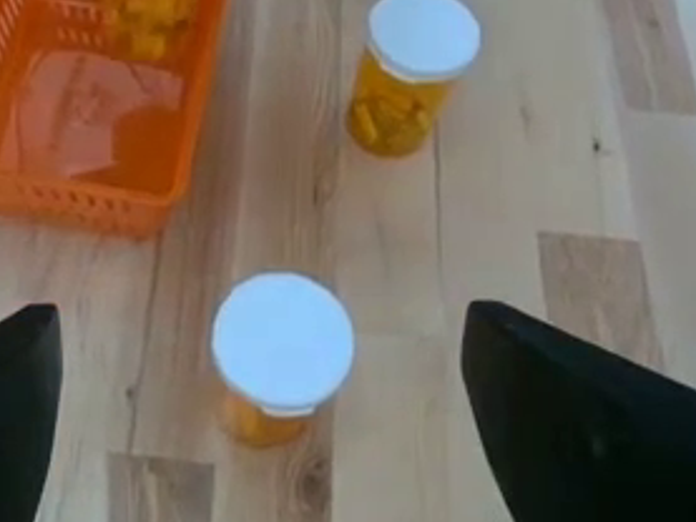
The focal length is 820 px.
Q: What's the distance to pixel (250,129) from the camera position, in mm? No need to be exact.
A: 374 millimeters
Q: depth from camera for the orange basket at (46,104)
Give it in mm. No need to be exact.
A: 357 millimeters
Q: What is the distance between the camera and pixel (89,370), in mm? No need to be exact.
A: 311 millimeters
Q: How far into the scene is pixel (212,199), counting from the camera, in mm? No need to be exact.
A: 354 millimeters
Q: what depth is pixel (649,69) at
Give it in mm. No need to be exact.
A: 436 millimeters
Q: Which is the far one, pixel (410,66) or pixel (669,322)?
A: pixel (669,322)
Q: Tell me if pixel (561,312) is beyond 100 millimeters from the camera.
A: yes
